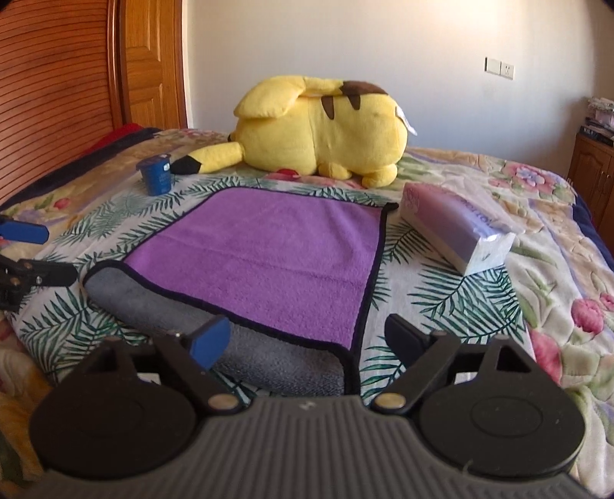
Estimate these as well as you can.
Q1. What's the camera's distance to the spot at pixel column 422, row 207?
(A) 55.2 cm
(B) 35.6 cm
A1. (B)

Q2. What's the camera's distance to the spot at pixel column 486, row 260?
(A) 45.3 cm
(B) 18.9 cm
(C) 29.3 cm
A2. (C)

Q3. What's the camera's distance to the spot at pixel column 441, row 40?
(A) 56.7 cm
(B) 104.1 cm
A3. (B)

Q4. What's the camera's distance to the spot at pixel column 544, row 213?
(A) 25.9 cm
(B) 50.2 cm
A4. (B)

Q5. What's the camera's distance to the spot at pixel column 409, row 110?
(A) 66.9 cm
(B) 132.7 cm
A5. (B)

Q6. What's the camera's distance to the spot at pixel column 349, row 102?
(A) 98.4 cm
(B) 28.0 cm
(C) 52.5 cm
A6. (C)

